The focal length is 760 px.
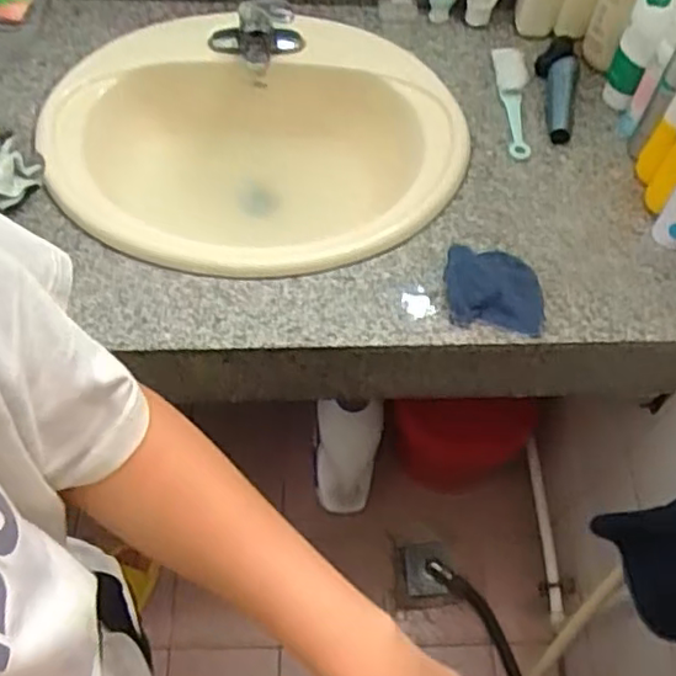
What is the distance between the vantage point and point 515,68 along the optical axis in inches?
43.61

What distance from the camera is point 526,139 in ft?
3.37

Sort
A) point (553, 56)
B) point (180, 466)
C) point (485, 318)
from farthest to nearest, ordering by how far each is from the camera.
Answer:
point (553, 56) > point (485, 318) > point (180, 466)

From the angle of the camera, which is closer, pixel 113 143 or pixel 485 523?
pixel 113 143

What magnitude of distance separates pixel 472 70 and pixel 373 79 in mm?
155

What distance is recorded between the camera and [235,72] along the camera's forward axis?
1053 mm

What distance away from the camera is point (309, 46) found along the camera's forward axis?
1088 mm

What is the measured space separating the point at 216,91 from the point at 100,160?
8.76 inches

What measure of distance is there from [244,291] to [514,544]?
3.121 feet

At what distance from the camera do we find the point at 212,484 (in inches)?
17.73

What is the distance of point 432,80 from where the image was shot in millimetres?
1082

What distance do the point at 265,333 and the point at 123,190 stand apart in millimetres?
479

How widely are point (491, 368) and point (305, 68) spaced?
0.50 metres

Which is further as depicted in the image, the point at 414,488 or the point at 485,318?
the point at 414,488

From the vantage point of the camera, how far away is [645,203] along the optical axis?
0.96 metres

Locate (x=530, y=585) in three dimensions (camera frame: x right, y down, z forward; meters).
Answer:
(0.395, 0.509, 1.537)

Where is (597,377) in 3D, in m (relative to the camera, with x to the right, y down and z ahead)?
(0.327, 0.050, 0.944)

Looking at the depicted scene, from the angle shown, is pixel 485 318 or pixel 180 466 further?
pixel 485 318

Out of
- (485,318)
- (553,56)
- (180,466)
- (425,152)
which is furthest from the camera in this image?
(553,56)

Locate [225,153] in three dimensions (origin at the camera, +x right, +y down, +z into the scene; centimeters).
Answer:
(-16.3, -26.8, 110.5)

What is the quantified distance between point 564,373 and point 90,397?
0.68 m

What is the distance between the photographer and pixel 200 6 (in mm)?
1149

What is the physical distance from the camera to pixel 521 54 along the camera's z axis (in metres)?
1.12
